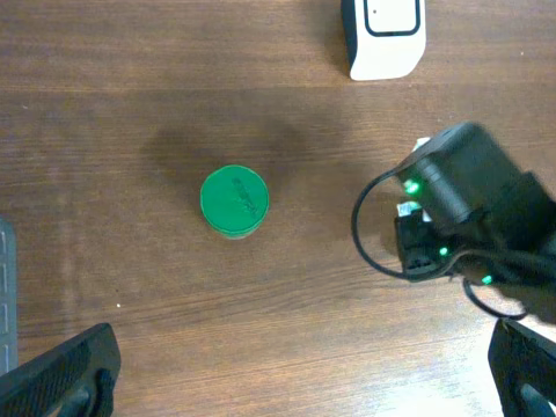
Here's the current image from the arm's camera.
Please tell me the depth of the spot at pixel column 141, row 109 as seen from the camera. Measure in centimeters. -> 45.3cm.
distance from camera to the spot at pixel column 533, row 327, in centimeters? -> 47.4cm.
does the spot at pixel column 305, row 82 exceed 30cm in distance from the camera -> Yes.
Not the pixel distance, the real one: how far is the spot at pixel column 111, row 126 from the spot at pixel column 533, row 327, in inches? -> 23.2in.
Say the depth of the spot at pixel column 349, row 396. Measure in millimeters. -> 430mm.
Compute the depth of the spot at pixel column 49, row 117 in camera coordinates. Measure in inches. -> 17.3in.
